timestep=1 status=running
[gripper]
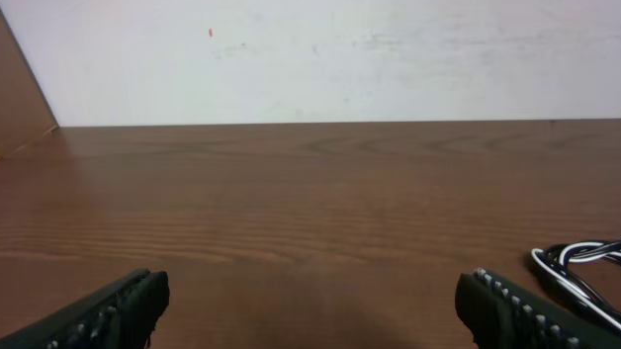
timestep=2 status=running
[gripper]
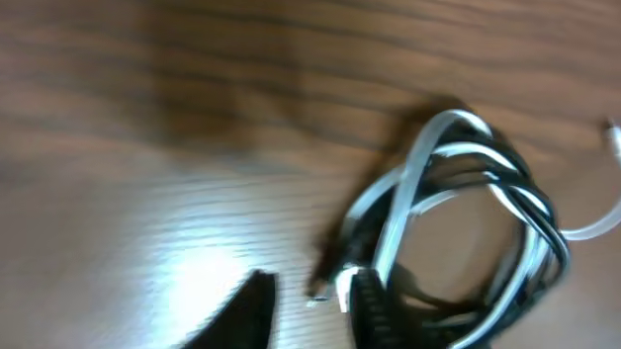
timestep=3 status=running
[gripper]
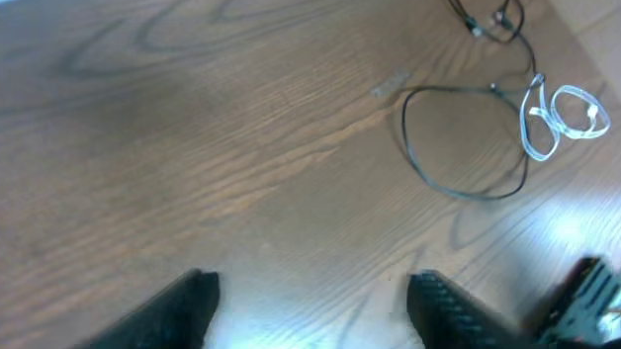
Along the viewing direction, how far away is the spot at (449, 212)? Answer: Along the camera's viewing axis, the spot at (449, 212) is 0.481 meters out.
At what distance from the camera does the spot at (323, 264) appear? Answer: The z-distance from the camera to the spot at (323, 264) is 0.405 meters.
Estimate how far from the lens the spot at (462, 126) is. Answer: The spot at (462, 126) sits 0.530 meters from the camera.
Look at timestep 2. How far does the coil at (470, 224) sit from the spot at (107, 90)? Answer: The distance separating the spot at (107, 90) and the coil at (470, 224) is roughly 0.189 meters.
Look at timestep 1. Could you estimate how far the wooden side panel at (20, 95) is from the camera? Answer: The camera sees the wooden side panel at (20, 95) at a depth of 0.568 meters.
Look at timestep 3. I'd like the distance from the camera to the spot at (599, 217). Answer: Relative to the camera, the spot at (599, 217) sits at a depth of 0.575 meters.
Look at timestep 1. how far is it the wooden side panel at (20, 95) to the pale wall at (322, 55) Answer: Straight-line distance, the wooden side panel at (20, 95) to the pale wall at (322, 55): 0.537 meters.
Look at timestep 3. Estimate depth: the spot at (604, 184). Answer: The distance from the camera to the spot at (604, 184) is 0.603 meters.
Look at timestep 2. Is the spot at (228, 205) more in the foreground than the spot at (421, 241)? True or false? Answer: true
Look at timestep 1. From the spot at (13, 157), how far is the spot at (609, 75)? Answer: The direct distance between the spot at (13, 157) and the spot at (609, 75) works out to 1.016 meters.
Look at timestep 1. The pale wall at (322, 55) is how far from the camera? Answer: From the look of it, the pale wall at (322, 55) is 0.543 meters from the camera.
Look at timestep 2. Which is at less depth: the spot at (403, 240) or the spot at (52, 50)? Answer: The nearer to the camera, of the spot at (403, 240) and the spot at (52, 50), is the spot at (52, 50).
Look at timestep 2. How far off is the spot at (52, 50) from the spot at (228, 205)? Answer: The distance separating the spot at (228, 205) and the spot at (52, 50) is roughly 0.082 meters.
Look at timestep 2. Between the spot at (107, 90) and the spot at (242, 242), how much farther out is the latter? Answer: Compared with the spot at (107, 90), the spot at (242, 242) is farther from the lens by 0.030 meters.
